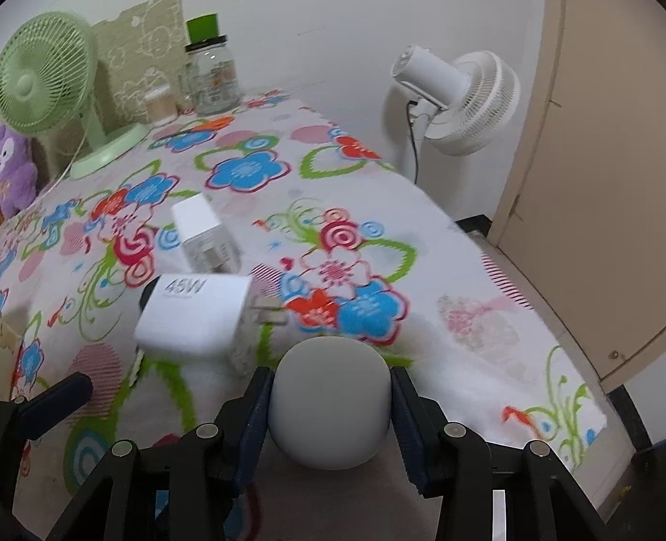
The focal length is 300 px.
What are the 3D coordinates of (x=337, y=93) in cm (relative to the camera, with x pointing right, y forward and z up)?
(1.1, 61.3, 42.3)

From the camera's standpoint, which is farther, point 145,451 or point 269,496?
point 269,496

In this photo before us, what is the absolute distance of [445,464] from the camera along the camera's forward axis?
0.062 m

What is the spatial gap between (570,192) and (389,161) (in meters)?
0.649

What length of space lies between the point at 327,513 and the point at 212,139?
39.4 centimetres

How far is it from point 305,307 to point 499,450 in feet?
0.375

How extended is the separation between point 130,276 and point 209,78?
1.238 ft

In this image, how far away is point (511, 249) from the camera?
112.1 cm

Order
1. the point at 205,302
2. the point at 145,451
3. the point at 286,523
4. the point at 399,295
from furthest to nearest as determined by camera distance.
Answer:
the point at 399,295 > the point at 205,302 > the point at 286,523 > the point at 145,451

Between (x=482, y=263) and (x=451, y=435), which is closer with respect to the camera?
(x=451, y=435)

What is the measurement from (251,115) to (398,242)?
0.332 meters

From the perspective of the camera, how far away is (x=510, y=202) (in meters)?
1.039

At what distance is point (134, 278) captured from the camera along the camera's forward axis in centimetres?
17.5

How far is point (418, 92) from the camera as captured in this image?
1.734 ft

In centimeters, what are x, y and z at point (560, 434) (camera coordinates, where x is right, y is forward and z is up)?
(11.1, 9.3, -7.5)

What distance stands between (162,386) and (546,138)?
1.172m

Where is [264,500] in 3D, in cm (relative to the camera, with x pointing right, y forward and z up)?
(-2.8, 9.0, -9.1)

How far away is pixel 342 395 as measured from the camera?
0.097 meters

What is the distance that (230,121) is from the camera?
0.377 m

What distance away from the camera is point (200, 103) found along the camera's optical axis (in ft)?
1.327

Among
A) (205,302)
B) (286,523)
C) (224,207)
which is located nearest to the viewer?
(286,523)

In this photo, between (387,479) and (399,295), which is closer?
(387,479)

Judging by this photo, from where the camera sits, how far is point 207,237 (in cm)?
14.6
